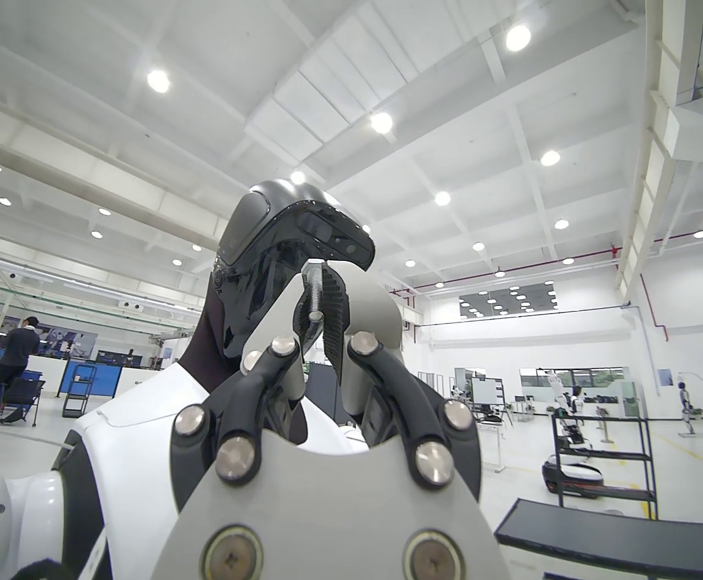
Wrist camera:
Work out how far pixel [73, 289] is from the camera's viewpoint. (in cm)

548.4 cm

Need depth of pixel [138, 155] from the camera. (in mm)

4018 mm

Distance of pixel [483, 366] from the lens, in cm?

608.0 cm

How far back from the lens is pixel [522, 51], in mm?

2693 mm

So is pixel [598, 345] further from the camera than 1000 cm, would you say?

Nope

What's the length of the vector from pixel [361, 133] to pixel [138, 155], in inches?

136.7 in

